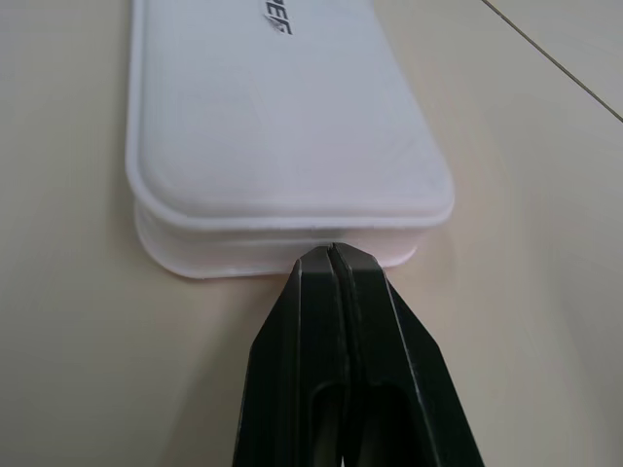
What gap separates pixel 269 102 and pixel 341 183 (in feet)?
0.095

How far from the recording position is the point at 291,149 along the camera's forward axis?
0.301 feet

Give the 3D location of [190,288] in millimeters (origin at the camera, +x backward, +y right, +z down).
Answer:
(-98, -30, 14)

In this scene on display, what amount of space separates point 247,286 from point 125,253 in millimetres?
33

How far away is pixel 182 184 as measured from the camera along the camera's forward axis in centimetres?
7.9

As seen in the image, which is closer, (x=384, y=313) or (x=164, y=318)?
(x=384, y=313)

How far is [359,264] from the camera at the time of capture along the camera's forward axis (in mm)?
74

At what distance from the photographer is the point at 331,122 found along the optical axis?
0.328 ft

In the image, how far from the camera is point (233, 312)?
0.097m

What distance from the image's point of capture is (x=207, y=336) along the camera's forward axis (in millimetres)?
93

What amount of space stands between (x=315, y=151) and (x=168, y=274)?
0.049 metres

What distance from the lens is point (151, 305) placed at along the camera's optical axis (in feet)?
0.309

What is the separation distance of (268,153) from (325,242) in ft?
0.081

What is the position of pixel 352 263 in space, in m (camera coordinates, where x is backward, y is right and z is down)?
(-0.074, 0.009, 0.006)

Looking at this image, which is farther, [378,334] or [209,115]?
[209,115]

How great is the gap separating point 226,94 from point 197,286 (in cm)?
4.9

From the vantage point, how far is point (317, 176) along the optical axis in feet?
0.294

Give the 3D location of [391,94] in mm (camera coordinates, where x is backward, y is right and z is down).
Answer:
(-116, 26, -42)

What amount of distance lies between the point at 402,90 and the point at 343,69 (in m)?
0.020

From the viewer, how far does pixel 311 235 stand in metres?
0.088
